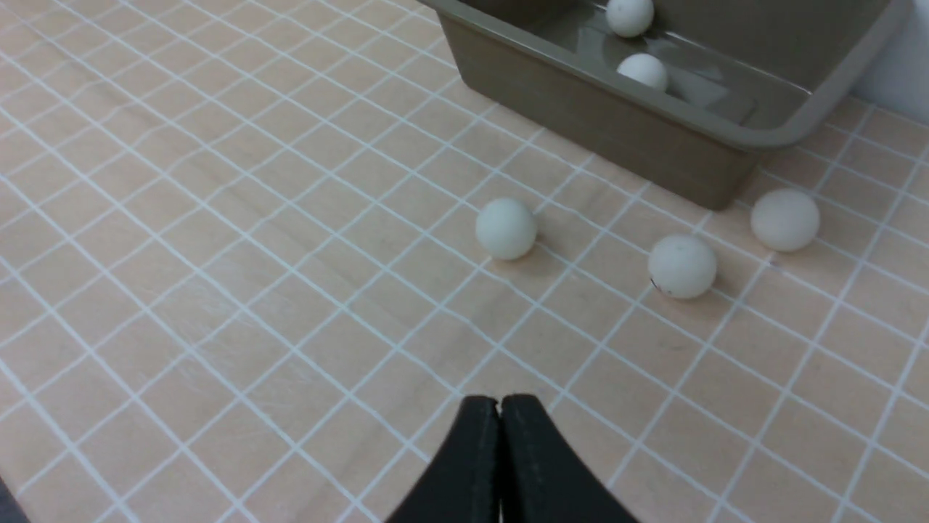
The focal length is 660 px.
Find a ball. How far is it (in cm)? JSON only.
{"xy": [785, 213], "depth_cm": 41.1}
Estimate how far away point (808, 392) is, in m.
0.370
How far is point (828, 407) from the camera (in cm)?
36.4
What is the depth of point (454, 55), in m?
0.527
